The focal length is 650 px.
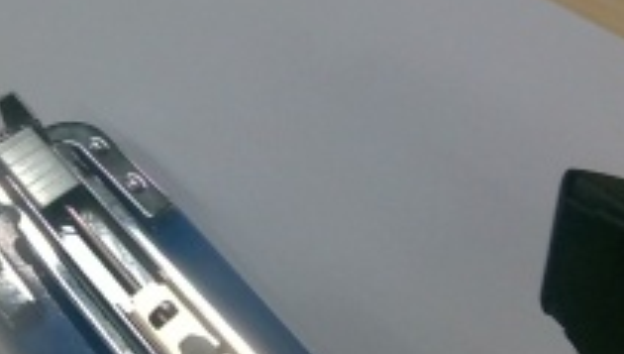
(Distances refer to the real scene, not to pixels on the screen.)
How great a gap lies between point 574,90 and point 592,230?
0.16 meters

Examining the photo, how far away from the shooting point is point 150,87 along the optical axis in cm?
21.7

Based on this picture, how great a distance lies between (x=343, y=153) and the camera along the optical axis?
21.0cm

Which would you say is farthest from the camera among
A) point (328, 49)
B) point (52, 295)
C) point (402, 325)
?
point (328, 49)

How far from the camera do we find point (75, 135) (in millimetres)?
180

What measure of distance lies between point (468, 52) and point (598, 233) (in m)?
0.16

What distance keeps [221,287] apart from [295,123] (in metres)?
0.07

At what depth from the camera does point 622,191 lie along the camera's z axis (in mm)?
93

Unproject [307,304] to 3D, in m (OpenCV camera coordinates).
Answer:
(-0.002, 0.035, 0.180)

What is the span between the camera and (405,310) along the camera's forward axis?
0.598 feet

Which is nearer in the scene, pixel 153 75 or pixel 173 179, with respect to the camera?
pixel 173 179

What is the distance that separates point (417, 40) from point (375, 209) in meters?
0.08

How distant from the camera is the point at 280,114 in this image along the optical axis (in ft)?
0.71

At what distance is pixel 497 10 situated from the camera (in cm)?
25.7

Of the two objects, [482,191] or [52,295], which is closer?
[52,295]

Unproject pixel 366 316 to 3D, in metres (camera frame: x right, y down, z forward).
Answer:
(0.014, 0.037, 0.180)

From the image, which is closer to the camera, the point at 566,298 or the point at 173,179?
the point at 566,298

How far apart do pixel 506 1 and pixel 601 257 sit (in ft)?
0.62

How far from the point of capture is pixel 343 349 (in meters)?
0.17

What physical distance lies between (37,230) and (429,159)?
122mm

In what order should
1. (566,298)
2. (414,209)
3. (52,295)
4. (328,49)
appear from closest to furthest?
1. (566,298)
2. (52,295)
3. (414,209)
4. (328,49)

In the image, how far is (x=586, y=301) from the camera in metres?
0.10

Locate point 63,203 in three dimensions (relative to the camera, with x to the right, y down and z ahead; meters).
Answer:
(-0.060, 0.007, 0.150)
